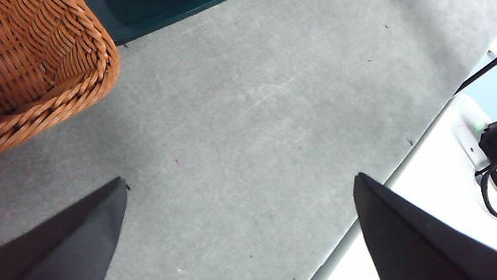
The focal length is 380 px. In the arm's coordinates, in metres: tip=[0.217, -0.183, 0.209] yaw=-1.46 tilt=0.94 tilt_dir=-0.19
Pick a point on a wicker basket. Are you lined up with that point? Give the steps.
Wicker basket: pixel (57, 60)
Spot straight below the gripper: (144, 258)
Error right in the image ~ -0.086 m
Error up in the image ~ 0.125 m
Image right, in the arm's axes = (cos(yaw), sin(yaw)) = (cos(-1.46), sin(-1.46)) = (0.111, -0.994)
Image up, in the arm's axes = (-sin(yaw), cos(yaw)) = (0.994, 0.111)
Move = error right * image right + error up * image up = -0.086 * (0.111, -0.994) + 0.125 * (0.994, 0.111) = (0.115, 0.099) m
Goal = tip + move = (0.217, -0.183) + (0.115, 0.099) = (0.332, -0.084) m
Length of the move = sqrt(0.115**2 + 0.099**2) = 0.152 m
Lined up (within 0.02 m)? 0.152 >= 0.02, so no
